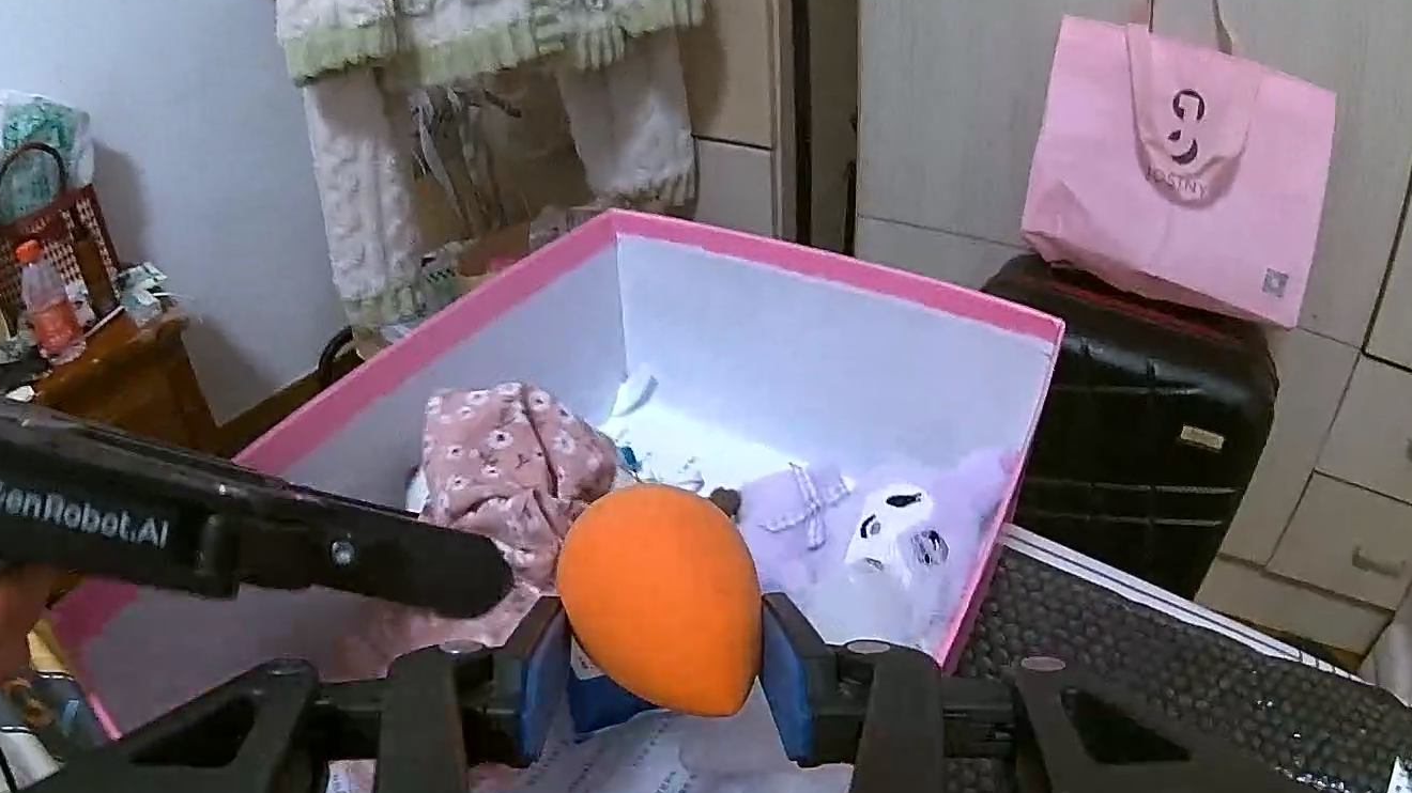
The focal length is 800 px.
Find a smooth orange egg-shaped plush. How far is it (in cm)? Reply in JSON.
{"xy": [658, 575], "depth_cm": 13.4}
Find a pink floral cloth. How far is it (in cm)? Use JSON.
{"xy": [516, 464], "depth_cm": 19.3}
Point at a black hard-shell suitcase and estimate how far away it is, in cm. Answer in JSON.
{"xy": [1157, 416], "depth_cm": 68.3}
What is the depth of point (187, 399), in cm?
100.3
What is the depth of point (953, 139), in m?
0.876
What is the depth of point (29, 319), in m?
0.836
